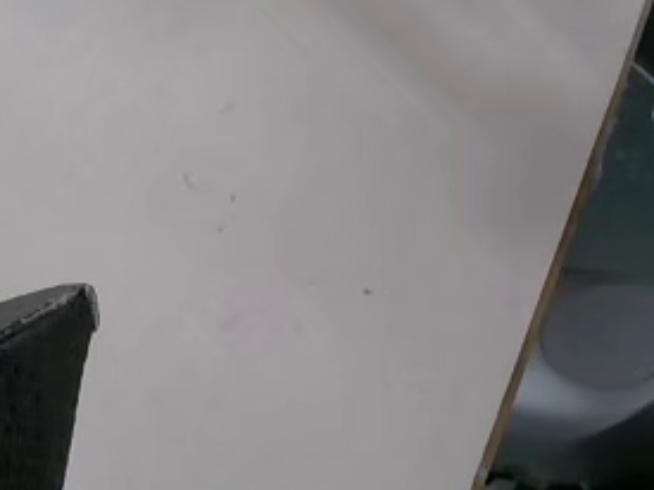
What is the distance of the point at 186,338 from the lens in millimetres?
150

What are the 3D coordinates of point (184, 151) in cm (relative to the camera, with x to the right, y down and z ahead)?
(-2.6, -1.7, 16.8)

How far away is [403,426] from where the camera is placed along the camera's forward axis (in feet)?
0.53

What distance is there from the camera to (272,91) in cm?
18.5

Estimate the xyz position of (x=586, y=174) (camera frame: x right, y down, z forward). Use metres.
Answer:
(0.060, -0.016, 0.215)

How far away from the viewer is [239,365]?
15.2cm

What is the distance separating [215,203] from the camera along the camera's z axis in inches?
6.53

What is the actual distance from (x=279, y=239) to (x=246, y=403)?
3.3cm

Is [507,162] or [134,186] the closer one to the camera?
[134,186]

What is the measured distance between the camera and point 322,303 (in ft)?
0.55

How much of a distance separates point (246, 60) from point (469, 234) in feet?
0.18

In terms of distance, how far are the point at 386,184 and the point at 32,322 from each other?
0.366 feet

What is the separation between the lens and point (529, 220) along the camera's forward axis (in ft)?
0.65

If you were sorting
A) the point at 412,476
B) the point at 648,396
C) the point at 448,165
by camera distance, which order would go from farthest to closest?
the point at 648,396, the point at 448,165, the point at 412,476

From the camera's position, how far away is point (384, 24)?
206mm

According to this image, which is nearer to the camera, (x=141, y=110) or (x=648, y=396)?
(x=141, y=110)

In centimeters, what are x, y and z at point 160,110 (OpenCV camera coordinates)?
(-3.0, -2.4, 17.0)

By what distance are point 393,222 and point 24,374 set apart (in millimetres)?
111

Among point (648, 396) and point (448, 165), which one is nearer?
point (448, 165)

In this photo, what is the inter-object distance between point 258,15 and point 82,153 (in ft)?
0.18

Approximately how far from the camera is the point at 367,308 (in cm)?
17.2

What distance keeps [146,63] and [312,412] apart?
0.07 m

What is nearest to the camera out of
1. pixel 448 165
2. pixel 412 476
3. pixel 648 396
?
pixel 412 476
